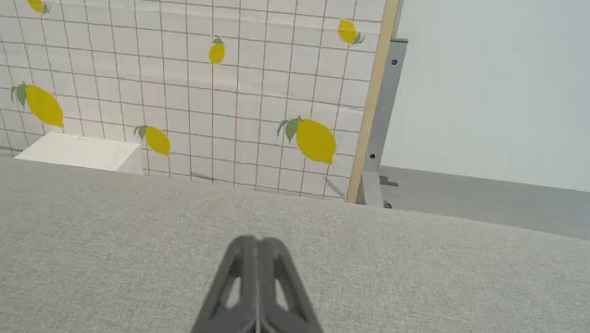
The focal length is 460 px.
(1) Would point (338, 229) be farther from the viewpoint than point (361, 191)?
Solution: no
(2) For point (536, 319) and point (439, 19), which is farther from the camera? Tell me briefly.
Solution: I think point (439, 19).
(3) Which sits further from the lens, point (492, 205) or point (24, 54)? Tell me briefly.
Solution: Point (492, 205) is deeper.
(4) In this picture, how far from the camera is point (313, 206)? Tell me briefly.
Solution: Roughly 433 millimetres from the viewpoint.
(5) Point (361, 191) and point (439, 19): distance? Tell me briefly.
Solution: Straight line: 372 millimetres.
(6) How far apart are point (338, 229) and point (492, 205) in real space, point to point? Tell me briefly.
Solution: Roughly 874 millimetres.
